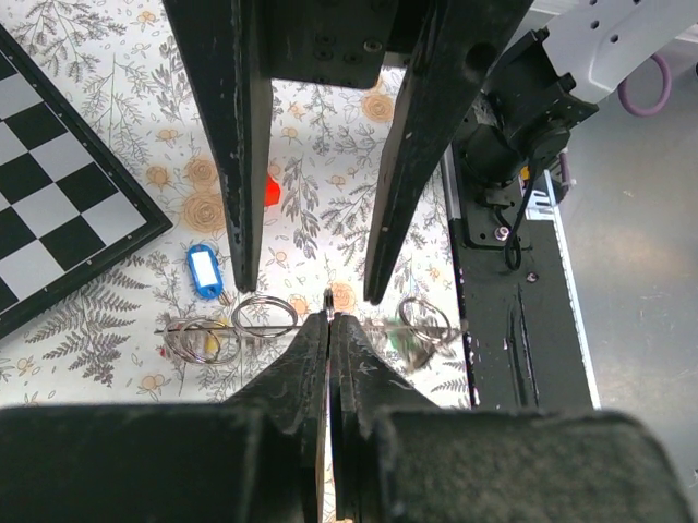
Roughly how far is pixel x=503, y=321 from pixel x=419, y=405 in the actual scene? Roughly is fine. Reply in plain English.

The distance of pixel x=503, y=321 from pixel x=419, y=405 is about 40cm.

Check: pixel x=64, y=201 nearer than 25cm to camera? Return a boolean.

False

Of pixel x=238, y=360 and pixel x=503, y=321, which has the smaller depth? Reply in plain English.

Between pixel x=238, y=360 and pixel x=503, y=321, the one that comes first in depth is pixel x=238, y=360.

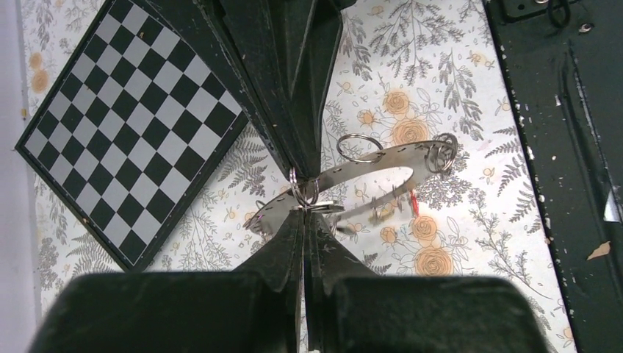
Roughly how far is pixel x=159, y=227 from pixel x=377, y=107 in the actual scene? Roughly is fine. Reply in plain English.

The distance of pixel x=159, y=227 from pixel x=377, y=107 is about 32cm.

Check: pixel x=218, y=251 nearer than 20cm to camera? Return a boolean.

False

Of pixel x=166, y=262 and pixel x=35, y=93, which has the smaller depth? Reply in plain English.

Between pixel x=166, y=262 and pixel x=35, y=93, the one that comes first in depth is pixel x=166, y=262.

